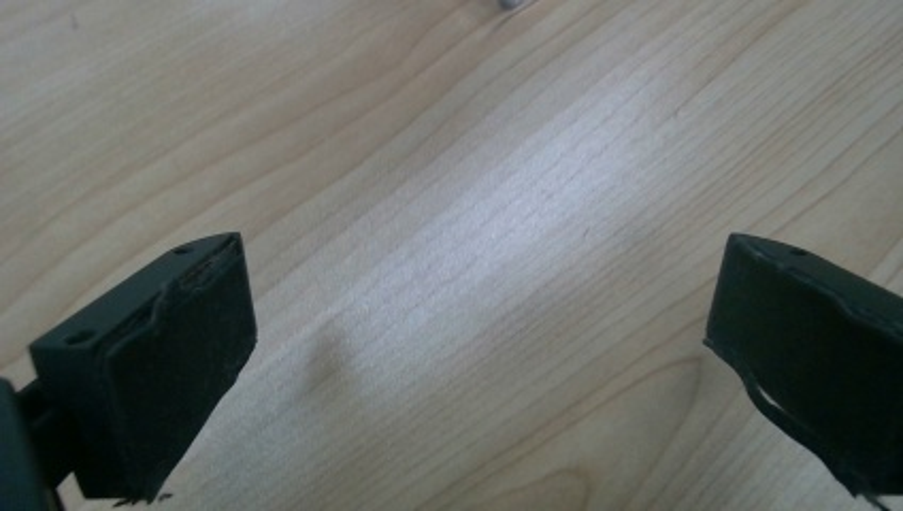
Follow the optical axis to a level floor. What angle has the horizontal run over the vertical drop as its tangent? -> ~20°
